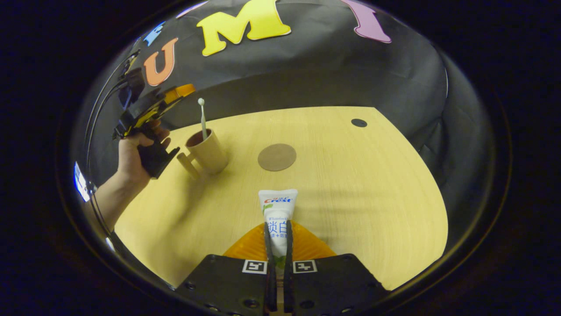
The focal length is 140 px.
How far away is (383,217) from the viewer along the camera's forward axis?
0.180 meters

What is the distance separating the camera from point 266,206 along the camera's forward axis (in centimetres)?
15.5

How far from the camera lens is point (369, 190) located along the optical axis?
227 mm

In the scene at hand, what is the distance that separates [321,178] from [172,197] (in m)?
0.384

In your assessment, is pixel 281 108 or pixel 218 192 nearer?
pixel 218 192

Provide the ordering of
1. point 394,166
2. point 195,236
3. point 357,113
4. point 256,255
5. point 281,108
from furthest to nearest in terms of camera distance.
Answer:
1. point 281,108
2. point 357,113
3. point 394,166
4. point 195,236
5. point 256,255

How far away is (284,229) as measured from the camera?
0.118 meters

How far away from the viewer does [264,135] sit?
402 mm

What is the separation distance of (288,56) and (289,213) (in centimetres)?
47.8

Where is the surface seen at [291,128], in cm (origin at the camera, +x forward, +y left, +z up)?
(40.7, -3.0, 11.4)

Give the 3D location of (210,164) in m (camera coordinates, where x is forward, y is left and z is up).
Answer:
(0.301, 0.168, -0.007)

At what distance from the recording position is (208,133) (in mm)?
301

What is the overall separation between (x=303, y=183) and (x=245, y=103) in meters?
0.420

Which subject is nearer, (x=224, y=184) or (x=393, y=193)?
(x=393, y=193)

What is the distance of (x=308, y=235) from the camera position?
10.4 cm

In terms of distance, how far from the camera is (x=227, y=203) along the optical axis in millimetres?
257

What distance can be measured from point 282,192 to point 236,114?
48.5 centimetres

